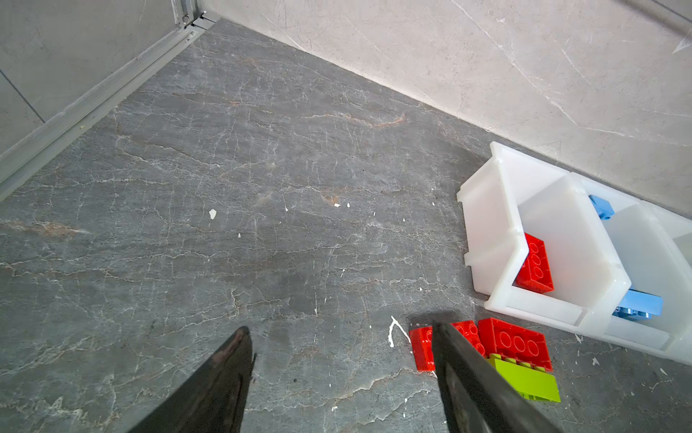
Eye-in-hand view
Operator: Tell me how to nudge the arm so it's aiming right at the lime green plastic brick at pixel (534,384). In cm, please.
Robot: Right by 16.8cm, down by 14.1cm
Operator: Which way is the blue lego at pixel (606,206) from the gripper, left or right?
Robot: Right
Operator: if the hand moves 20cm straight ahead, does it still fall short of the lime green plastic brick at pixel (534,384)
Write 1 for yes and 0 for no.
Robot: 0
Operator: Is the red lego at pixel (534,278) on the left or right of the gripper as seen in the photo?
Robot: Right
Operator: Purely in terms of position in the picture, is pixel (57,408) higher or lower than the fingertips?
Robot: Lower
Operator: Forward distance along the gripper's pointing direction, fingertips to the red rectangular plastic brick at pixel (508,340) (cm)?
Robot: 9.4cm
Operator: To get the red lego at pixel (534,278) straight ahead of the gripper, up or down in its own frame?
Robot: Down
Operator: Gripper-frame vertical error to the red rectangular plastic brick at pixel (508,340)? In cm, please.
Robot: Down by 13.0cm
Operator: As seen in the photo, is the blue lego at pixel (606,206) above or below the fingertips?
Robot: Above
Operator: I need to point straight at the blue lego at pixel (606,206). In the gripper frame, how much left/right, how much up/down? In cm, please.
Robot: Right by 35.8cm, down by 6.1cm
